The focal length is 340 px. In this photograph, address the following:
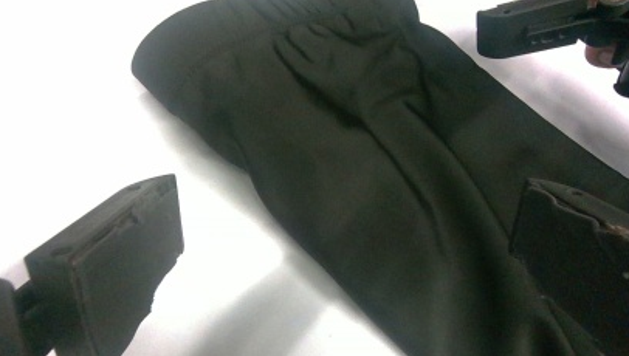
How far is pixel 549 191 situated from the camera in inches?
3.03

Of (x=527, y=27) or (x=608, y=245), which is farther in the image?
(x=527, y=27)

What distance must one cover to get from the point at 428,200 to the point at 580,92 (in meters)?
0.21

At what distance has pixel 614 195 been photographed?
204 mm

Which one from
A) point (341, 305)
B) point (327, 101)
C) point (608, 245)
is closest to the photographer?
point (608, 245)

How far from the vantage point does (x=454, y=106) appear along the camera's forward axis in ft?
0.69

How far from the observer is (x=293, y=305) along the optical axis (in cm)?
13.0

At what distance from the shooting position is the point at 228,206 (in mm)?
139

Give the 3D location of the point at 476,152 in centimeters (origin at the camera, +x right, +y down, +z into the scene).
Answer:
(9.6, -1.5, 19.9)

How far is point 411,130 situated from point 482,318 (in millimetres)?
96

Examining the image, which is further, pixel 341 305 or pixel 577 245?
pixel 341 305

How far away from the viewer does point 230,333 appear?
0.12m

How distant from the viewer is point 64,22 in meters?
0.16

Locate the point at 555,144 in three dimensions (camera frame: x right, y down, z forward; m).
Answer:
(0.160, -0.022, 0.221)

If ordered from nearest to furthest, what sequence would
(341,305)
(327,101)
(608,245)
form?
(608,245)
(341,305)
(327,101)

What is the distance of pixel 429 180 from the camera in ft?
0.56

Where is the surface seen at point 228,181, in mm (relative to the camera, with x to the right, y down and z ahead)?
(-36, 2, 143)

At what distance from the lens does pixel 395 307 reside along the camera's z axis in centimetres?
13.8

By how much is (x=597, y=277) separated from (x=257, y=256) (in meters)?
0.10

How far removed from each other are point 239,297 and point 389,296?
61 mm

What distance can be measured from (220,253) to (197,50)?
0.273ft

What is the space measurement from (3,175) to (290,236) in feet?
0.35

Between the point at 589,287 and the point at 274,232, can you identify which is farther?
the point at 274,232
